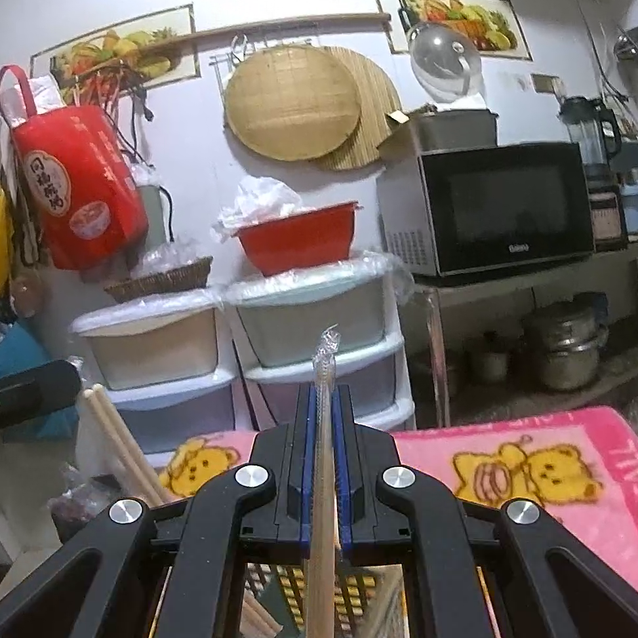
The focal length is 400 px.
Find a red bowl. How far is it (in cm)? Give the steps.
Pixel: (301, 235)
Edges: (244, 252), (354, 229)
Apparent size = √((354 − 244)² + (252 − 229)²) = 112 px
Real size ≈ 24.1 cm
Depth = focal length × real size / apparent size = 400 × 24.1 / 112 = 86.1 cm
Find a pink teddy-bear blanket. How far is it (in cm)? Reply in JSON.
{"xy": [622, 497], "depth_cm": 34.8}
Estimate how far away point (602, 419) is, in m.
0.531
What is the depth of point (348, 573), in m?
0.253
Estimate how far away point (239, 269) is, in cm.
108.0
